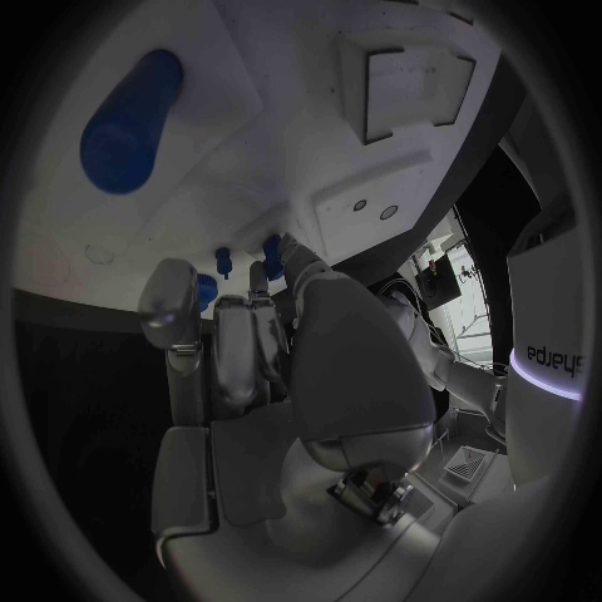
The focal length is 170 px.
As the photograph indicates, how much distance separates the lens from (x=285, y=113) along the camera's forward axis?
0.201 ft

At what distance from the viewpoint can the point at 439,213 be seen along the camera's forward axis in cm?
22.3

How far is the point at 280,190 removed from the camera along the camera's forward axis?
10.5 centimetres

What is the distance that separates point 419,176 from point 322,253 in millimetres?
130

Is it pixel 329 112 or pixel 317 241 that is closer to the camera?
pixel 329 112

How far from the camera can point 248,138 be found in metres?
0.067

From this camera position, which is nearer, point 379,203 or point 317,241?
point 379,203

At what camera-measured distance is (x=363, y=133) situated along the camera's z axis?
6.1 centimetres

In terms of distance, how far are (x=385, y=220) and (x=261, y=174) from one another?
152 millimetres

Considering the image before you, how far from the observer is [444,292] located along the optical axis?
1.174 meters

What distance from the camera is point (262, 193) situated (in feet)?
0.338

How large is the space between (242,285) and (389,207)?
19.1cm

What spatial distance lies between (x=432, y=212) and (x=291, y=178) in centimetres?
25.6

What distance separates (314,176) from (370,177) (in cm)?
4.6

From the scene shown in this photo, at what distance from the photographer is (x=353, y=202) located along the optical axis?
0.422 ft

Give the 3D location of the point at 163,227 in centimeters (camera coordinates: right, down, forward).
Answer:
(-8.8, -3.9, 8.7)

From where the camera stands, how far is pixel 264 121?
0.203 feet

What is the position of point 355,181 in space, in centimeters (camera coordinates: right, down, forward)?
(4.5, -7.3, 11.2)

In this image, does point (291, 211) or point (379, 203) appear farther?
point (379, 203)

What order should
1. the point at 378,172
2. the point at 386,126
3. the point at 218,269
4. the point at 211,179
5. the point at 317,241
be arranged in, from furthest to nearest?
the point at 317,241 → the point at 218,269 → the point at 378,172 → the point at 211,179 → the point at 386,126

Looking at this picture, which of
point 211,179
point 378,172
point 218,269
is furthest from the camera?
point 218,269

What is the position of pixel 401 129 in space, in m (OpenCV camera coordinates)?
(0.072, -0.094, 0.079)
